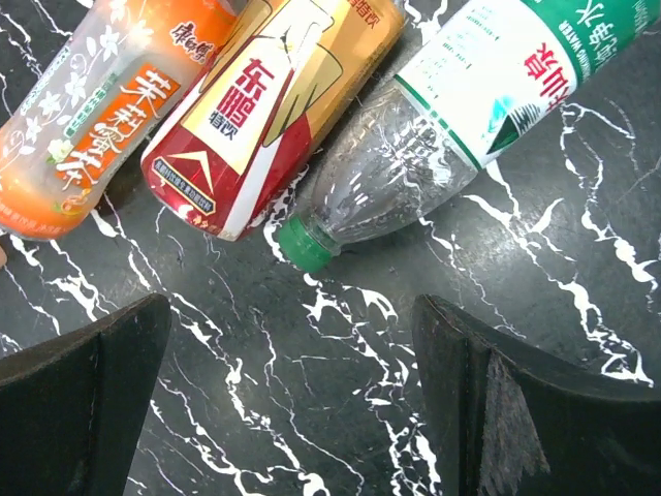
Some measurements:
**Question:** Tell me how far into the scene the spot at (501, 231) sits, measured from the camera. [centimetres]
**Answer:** 26.0 centimetres.

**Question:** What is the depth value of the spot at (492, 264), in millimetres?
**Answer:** Somewhere near 265 millimetres.

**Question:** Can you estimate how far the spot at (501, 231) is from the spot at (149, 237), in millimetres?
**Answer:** About 224 millimetres apart.

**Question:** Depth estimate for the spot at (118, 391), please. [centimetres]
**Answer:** Approximately 10.6 centimetres.

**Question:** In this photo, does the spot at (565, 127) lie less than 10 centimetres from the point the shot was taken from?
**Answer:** No.

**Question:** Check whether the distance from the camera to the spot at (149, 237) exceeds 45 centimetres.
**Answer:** No.

